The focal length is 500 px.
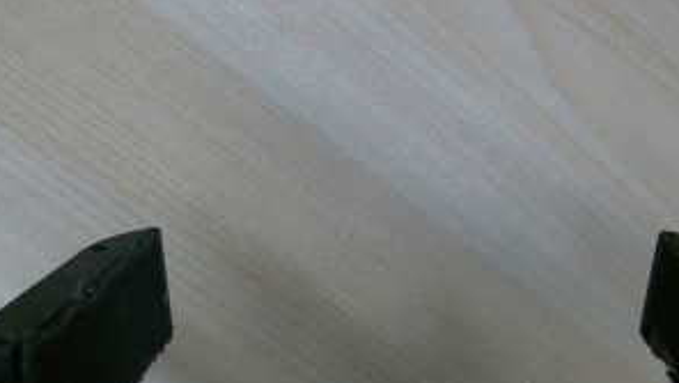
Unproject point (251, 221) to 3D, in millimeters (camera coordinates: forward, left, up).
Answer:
(126, 22, -8)

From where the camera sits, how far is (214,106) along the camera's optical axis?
129 mm

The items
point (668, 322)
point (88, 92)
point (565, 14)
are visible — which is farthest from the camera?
point (565, 14)

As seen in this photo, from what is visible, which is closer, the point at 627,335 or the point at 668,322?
the point at 668,322

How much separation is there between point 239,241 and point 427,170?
0.172 feet

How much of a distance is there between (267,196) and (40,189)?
0.052 m

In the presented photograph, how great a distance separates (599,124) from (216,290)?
0.380 ft

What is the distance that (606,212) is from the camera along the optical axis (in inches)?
5.44

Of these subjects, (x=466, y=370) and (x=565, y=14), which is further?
(x=565, y=14)

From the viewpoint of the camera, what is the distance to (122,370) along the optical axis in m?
0.075

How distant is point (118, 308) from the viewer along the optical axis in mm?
73

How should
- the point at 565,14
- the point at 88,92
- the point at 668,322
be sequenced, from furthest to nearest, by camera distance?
the point at 565,14 → the point at 88,92 → the point at 668,322

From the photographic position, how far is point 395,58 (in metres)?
0.137

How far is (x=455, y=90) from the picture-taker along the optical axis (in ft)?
0.453

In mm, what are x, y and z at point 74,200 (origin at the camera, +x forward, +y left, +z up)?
(120, 62, -2)

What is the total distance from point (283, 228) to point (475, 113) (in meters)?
0.061

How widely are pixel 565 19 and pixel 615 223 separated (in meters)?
0.062

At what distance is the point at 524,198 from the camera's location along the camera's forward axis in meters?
0.136

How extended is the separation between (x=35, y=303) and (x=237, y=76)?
8.0cm

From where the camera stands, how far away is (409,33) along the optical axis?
139 millimetres

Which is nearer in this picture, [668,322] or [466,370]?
[668,322]

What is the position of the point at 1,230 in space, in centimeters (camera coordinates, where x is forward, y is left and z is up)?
(11.7, 7.8, -0.9)

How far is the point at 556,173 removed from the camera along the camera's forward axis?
0.453 feet
